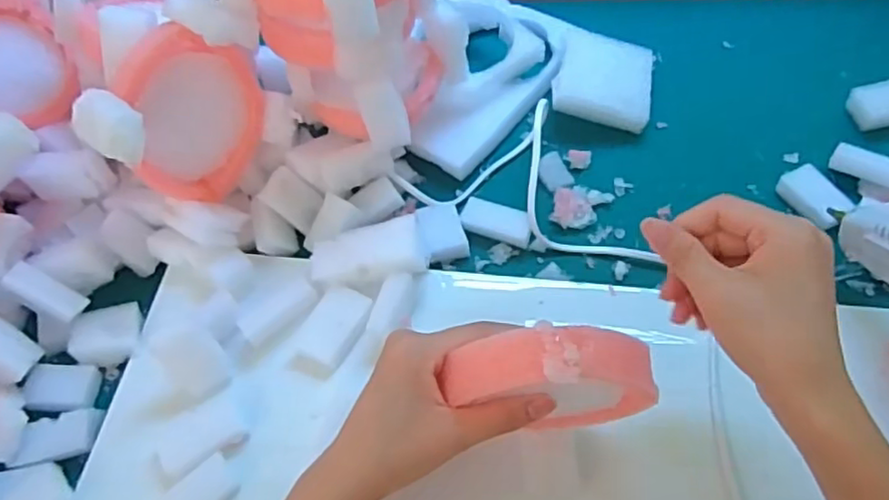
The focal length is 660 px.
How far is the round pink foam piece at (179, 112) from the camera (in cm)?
42.4
